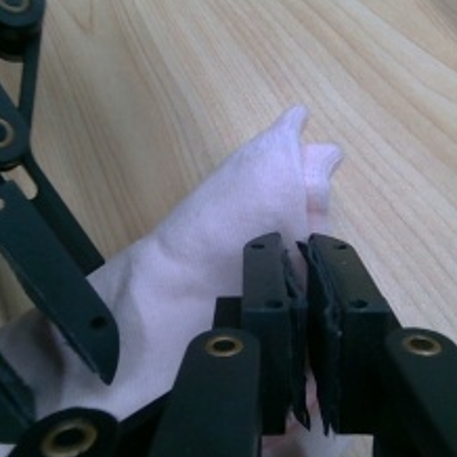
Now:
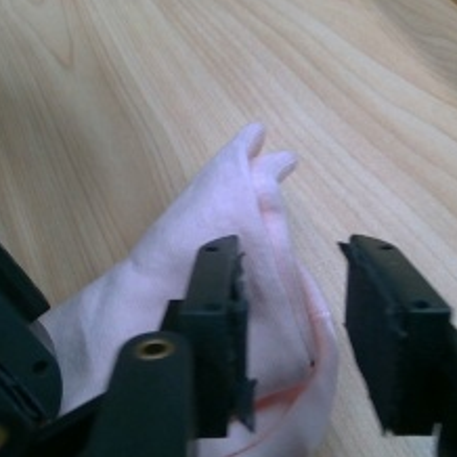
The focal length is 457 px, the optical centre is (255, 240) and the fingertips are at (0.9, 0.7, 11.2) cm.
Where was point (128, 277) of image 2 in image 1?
[155, 260]
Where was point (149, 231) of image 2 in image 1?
[179, 211]
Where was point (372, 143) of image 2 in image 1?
[408, 129]
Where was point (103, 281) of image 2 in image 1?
[123, 261]
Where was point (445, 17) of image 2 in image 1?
out of view
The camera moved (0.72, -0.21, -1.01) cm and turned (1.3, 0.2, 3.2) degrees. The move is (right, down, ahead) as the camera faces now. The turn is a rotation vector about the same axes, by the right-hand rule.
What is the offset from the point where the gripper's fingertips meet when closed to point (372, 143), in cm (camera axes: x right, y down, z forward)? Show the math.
Same point in image 1: (408, 129)
Lens distortion: small
Without the rotation = (408, 129) rotated by (-1.3, -0.2, -3.2) degrees = (399, 132)
Shift in x = 399 − 372 = 27 px
Pixels from centre = 399 − 255 = 144 px
Depth = (focal length × move right − pixels from centre × move ahead) / shift = (457 × 0.72 − 144 × (-1.01)) / 27 = (329.04 − (-145.44)) / 27 = 474.48 / 27 = 17.6 cm
Right of the camera = (x − centre x) × depth / focal length = (372 − 255) × 17.6 / 457 = 4.5 cm
Down from the camera = (y − centre y) × depth / focal length = (143 − 240) × 17.6 / 457 = -3.7 cm
From the fingertips = (right, down, depth) − fingertips = (4.5, -3.7, 17.6) − (0.9, 0.7, 11.2) = (3.6, -4.4, 6.4) cm
Between the fingers? no
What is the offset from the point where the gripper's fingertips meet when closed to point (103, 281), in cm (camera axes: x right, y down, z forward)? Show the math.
Same point in image 1: (123, 261)
Lens distortion: small
Without the rotation = (123, 261) rotated by (-1.3, -0.2, -3.2) degrees = (123, 279)
Shift in x = 123 − 103 = 20 px
Pixels from centre = 123 − 255 = -132 px
Depth = (focal length × move right − pixels from centre × move ahead) / shift = (457 × 0.72 − (-132) × (-1.01)) / 20 = (329.04 − 133.32) / 20 = 195.72 / 20 = 9.8 cm
Right of the camera = (x − centre x) × depth / focal length = (103 − 255) × 9.8 / 457 = -3.3 cm
Down from the camera = (y − centre y) × depth / focal length = (281 − 240) × 9.8 / 457 = 0.9 cm
From the fingertips = (right, down, depth) − fingertips = (-3.3, 0.9, 9.8) − (0.9, 0.7, 11.2) = (-4.2, 0.2, -1.4) cm
Between the fingers? maybe
